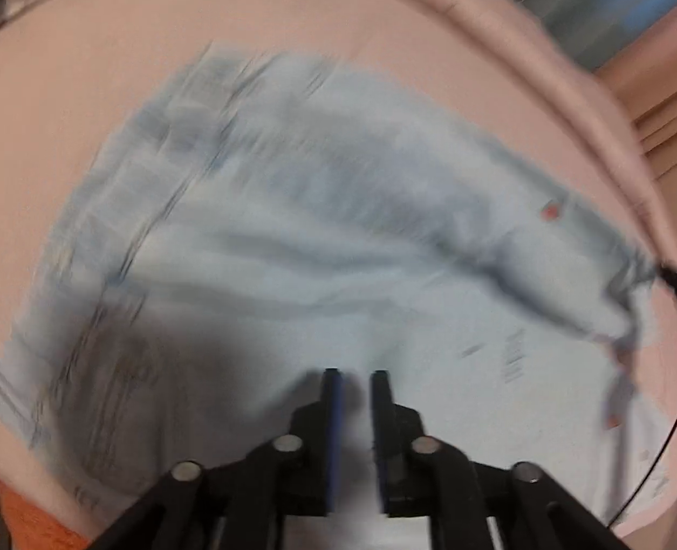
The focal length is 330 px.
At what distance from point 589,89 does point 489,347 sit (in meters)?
1.105

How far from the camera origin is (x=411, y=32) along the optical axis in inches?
13.26

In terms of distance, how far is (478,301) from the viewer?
0.171 metres

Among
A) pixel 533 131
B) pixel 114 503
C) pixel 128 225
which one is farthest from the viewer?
pixel 533 131

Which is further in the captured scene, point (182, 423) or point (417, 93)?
point (417, 93)

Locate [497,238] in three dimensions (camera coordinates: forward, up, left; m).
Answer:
(0.178, 0.022, -0.092)

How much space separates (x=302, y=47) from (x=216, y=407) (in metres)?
0.256

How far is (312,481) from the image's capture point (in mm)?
64

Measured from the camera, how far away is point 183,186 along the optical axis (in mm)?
123

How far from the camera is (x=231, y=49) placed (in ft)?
0.606

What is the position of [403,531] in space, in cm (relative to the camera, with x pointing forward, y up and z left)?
(10.7, -10.8, -2.6)

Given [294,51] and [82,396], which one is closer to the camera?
[82,396]

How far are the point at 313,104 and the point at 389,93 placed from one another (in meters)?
0.065

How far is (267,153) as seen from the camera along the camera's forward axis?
142mm

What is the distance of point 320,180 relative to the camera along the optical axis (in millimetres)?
146

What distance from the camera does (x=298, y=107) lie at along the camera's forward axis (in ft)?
0.538

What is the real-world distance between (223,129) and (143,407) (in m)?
0.125
